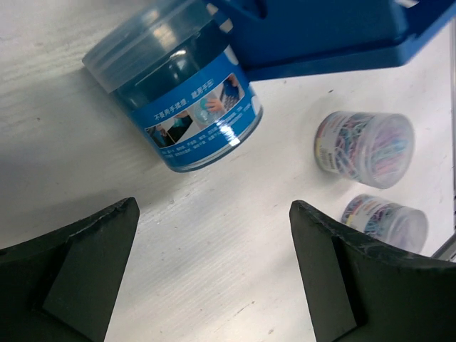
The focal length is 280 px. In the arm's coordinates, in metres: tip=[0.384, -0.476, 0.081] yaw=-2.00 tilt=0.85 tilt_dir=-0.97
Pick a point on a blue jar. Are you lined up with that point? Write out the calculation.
Blue jar: pixel (178, 100)
Going straight down, the gripper lands at: (176, 185)
Offset right in the image ≈ -0.021 m
Offset up in the image ≈ 0.053 m
Image right, in the arm's axes = (cos(yaw), sin(yaw)) = (cos(-2.00), sin(-2.00)) = (-0.416, -0.909)
Image up, in the arm's axes = (-sin(yaw), cos(yaw)) = (0.909, -0.416)
Move = offset right × image right + offset up × image up = -0.021 × (-0.416, -0.909) + 0.053 × (0.909, -0.416) = (0.057, -0.003) m
Target = tip + move = (0.384, -0.476) + (0.057, -0.003) = (0.441, -0.479) m
Distance to move = √(0.057² + (-0.003)²) = 0.057 m
Lined up (within 0.02 m)? 0.057 ≥ 0.02, so no
